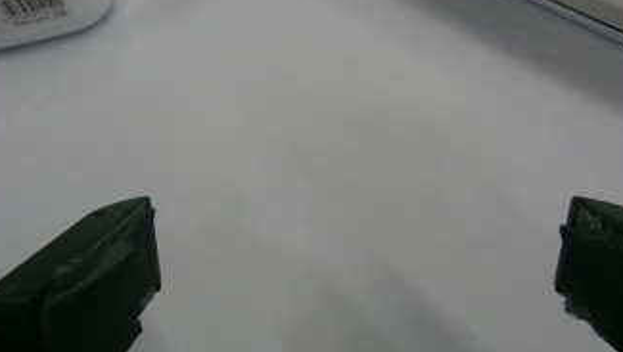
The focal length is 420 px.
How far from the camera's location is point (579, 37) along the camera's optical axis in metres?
0.21

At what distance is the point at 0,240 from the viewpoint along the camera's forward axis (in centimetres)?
15.5

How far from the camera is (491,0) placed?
0.23 metres

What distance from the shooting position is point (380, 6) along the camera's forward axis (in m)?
0.23

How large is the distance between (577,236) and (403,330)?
66mm

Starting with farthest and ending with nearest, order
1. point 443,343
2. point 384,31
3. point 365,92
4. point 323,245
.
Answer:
point 384,31 → point 365,92 → point 323,245 → point 443,343

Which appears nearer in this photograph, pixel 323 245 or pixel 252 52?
pixel 323 245

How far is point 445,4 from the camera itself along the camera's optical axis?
9.01 inches

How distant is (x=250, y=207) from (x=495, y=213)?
92 mm

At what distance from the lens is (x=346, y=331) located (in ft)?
0.43

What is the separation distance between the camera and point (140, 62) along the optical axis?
0.690 ft

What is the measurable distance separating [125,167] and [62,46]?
95 millimetres

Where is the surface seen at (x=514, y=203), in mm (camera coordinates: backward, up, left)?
(-155, -11, -77)

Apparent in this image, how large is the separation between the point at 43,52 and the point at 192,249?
0.483ft

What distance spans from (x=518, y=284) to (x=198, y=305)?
10.7cm

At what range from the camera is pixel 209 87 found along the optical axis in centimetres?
19.8

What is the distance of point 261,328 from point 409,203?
0.07 meters

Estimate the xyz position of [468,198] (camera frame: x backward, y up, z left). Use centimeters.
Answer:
(-15.7, -0.8, -6.0)

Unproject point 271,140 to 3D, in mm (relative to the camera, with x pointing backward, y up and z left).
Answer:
(-177, 15, 17)

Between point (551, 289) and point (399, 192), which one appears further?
point (399, 192)

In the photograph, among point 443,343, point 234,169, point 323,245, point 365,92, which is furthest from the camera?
point 365,92

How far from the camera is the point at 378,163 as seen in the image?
0.17 meters

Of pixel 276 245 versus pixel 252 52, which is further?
pixel 252 52
